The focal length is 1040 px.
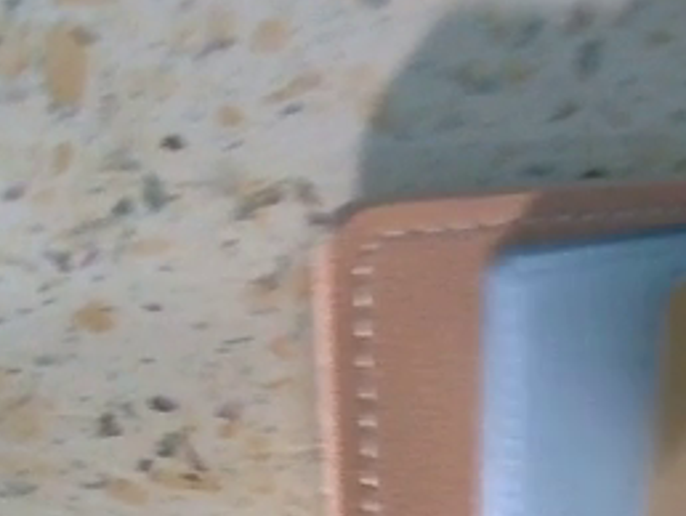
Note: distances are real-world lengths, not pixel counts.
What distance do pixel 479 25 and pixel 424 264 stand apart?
21 mm

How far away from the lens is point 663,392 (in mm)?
96

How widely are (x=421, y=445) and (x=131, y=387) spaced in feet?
0.087

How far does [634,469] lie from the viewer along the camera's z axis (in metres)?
0.098

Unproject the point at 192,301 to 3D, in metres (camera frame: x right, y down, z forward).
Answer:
(-0.012, 0.004, 0.091)

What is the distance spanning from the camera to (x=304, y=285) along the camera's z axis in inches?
3.68

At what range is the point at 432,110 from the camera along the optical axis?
92 mm

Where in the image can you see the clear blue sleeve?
(570, 432)

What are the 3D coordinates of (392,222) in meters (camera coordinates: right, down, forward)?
(0.005, -0.003, 0.093)

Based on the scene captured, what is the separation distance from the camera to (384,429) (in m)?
0.098

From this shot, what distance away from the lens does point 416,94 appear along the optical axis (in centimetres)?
9.1

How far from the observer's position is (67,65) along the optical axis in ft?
0.276

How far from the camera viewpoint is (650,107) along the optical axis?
0.097m
